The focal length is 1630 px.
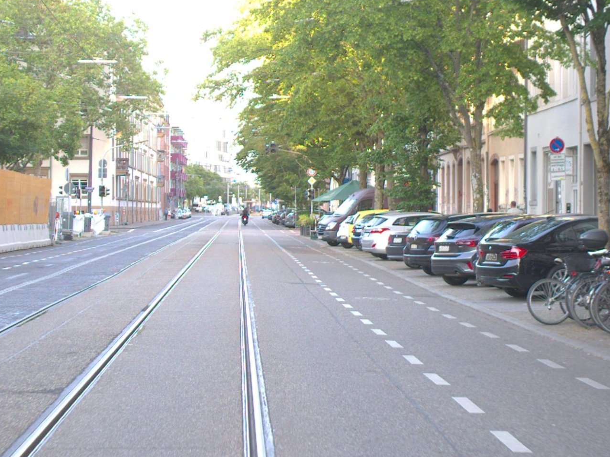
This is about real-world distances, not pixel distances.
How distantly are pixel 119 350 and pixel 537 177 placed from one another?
46163 millimetres

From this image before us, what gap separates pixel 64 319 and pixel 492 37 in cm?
2014

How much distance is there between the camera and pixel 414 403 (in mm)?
12871

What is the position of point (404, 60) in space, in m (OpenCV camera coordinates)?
(2.67, -4.48, 43.95)

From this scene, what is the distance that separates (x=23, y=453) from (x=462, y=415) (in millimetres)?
3634

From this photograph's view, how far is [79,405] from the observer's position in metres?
12.5

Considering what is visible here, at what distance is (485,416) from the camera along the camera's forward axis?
12275 millimetres

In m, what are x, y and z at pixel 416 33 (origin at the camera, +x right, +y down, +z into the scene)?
(2.65, -4.62, 39.05)

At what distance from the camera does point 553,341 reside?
66.3 ft

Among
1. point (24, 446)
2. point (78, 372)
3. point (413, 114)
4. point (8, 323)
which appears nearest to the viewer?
point (24, 446)

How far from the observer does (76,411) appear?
12222 millimetres

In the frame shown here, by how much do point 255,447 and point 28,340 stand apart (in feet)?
28.2

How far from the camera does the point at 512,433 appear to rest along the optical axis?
11315 millimetres

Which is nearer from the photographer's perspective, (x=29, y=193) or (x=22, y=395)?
(x=22, y=395)

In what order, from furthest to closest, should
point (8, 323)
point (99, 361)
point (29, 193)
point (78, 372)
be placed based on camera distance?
point (29, 193) > point (8, 323) > point (99, 361) > point (78, 372)

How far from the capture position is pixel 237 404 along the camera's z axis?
1273 cm

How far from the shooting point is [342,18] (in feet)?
137

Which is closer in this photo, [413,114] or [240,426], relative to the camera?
[240,426]

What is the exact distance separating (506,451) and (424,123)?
3530cm

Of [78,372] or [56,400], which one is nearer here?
[56,400]

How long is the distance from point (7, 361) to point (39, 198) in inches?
1973

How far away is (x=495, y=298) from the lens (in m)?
29.9

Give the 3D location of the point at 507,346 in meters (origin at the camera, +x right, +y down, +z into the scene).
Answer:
(2.36, 1.36, 19.08)
